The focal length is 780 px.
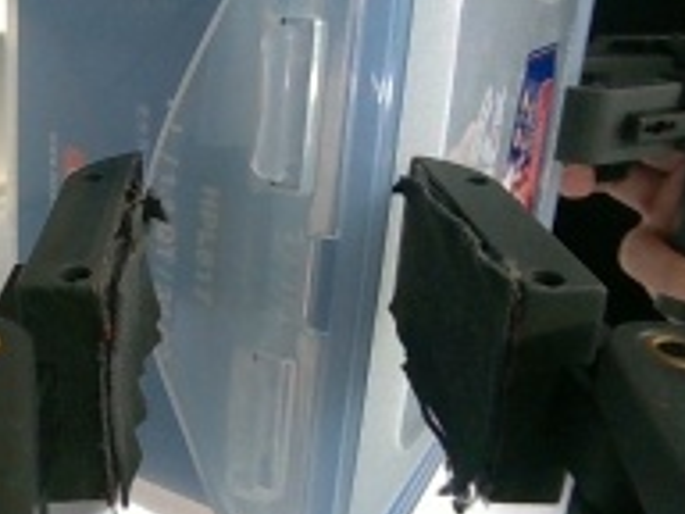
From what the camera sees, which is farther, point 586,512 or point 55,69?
point 55,69

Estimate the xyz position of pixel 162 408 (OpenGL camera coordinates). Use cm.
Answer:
(-3.4, -2.9, -14.6)

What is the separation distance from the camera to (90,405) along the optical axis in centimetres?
7.8

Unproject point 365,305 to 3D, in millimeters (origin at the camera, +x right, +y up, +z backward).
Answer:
(3, -7, -117)

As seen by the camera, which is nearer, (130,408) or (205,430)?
(130,408)

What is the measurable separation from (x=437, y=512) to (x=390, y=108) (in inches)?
9.24

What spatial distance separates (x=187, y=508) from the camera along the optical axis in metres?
0.15

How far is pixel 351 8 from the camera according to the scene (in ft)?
0.33

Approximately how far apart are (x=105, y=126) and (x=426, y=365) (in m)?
0.07

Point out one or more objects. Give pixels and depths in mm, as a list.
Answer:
- end latch (287, 212): 114 mm

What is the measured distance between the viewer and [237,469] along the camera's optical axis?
0.14m

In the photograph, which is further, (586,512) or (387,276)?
(387,276)

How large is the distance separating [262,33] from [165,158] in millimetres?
31

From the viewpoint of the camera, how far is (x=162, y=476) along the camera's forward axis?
15.3 centimetres

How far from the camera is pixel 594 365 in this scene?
0.08 metres

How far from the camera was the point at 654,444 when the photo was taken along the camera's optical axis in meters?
0.07

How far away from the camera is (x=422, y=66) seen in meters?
0.15

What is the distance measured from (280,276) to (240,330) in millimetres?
14
